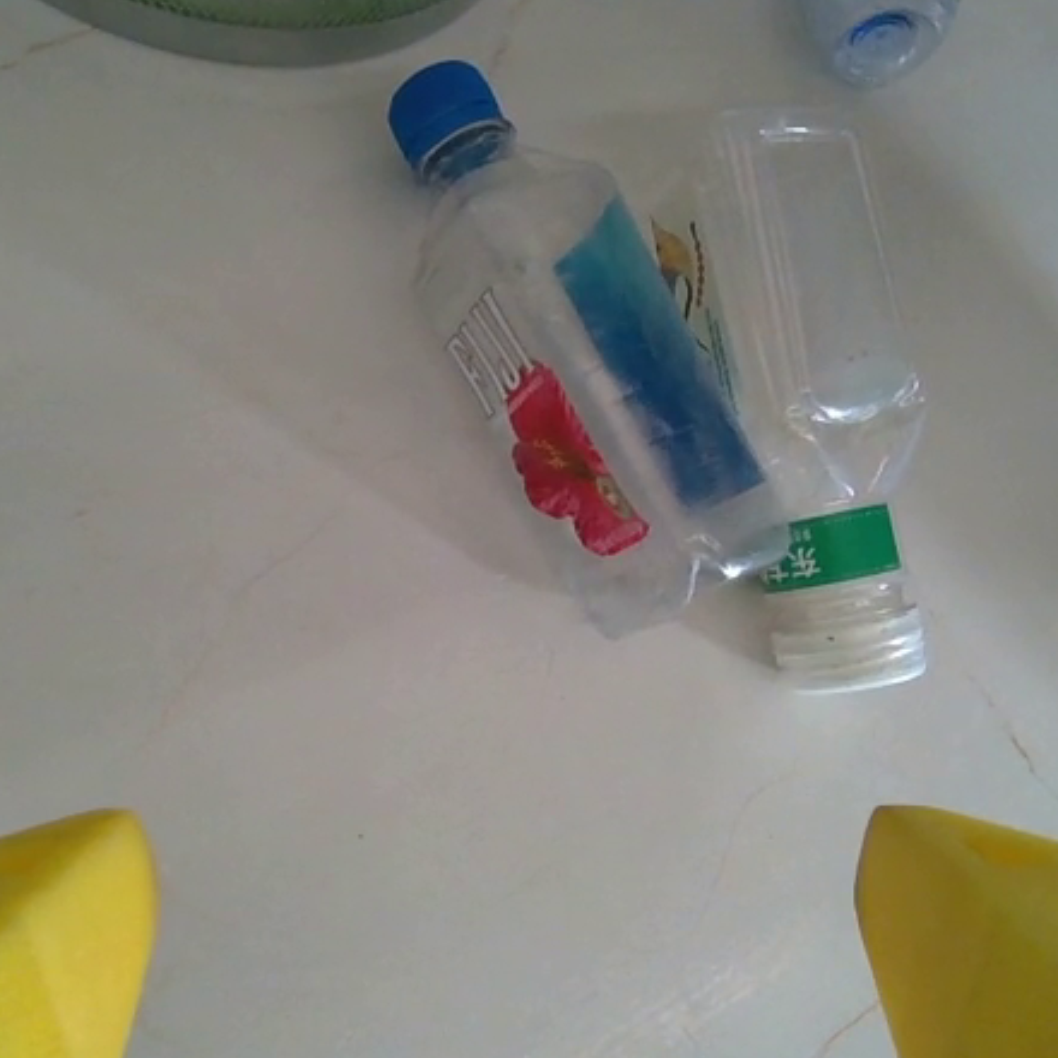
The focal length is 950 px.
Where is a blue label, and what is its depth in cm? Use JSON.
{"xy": [619, 292], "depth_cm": 24.1}
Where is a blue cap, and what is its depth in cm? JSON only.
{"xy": [448, 97], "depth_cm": 25.9}
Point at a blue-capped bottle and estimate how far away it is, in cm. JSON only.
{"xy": [650, 501], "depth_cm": 22.9}
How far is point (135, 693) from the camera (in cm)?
22.9
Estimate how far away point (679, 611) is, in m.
0.280
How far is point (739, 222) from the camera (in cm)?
26.1
